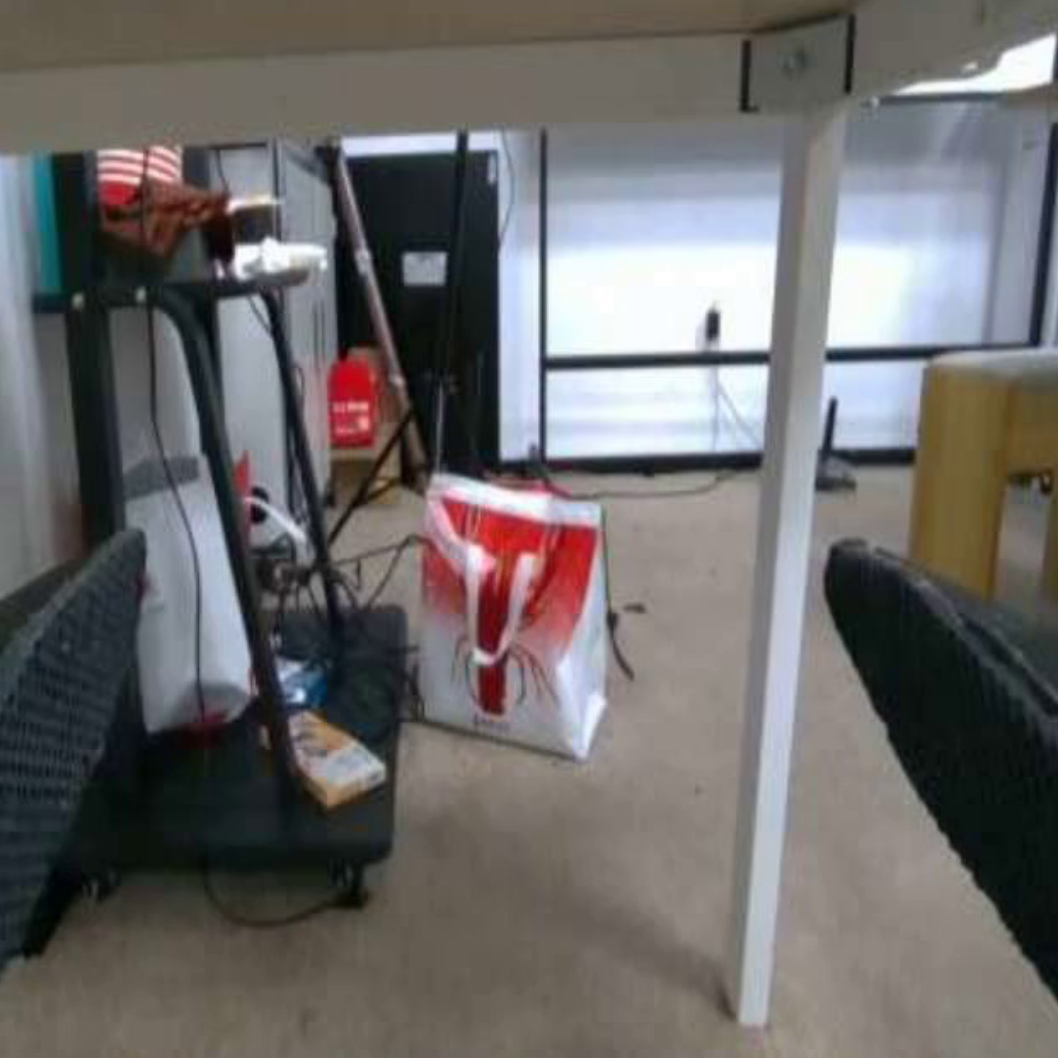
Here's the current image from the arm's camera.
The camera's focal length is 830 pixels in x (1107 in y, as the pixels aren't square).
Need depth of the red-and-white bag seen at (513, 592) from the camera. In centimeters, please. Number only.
128.2
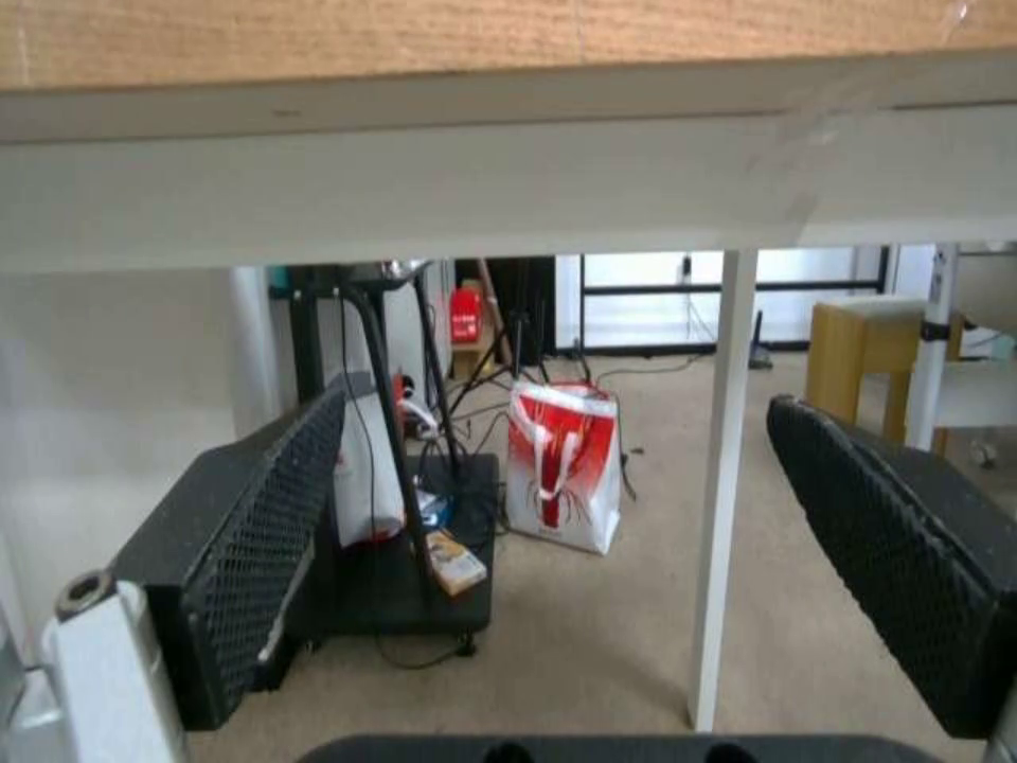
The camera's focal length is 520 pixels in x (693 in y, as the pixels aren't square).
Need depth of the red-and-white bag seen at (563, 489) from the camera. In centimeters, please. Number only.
132.5
